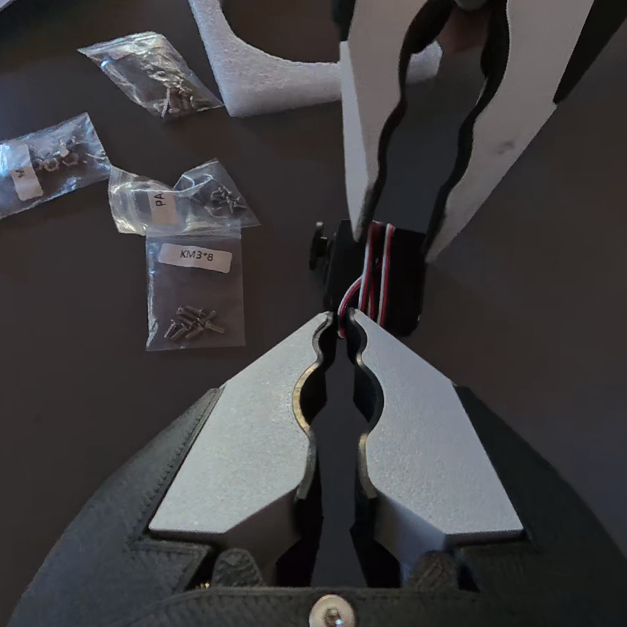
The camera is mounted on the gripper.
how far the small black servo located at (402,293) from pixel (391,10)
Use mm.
91
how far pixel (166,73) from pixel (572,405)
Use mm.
249
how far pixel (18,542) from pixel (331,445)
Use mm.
117
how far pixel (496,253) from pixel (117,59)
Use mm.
207
